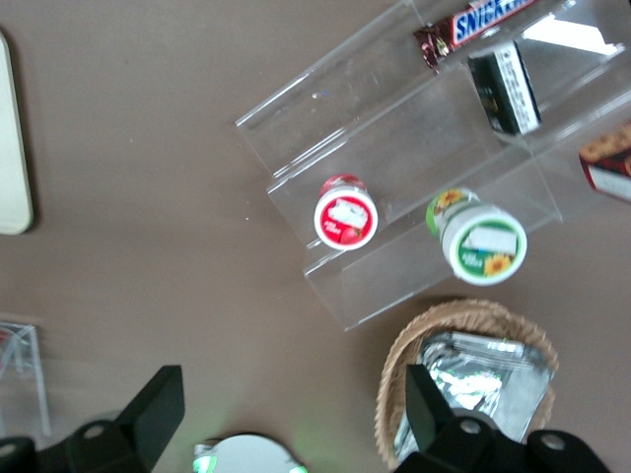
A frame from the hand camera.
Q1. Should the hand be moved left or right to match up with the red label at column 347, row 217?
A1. right

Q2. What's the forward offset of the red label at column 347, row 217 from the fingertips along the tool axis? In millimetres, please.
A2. 178 millimetres

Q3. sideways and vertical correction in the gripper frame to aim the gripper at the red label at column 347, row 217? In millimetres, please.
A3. right: 32 millimetres, up: 48 millimetres

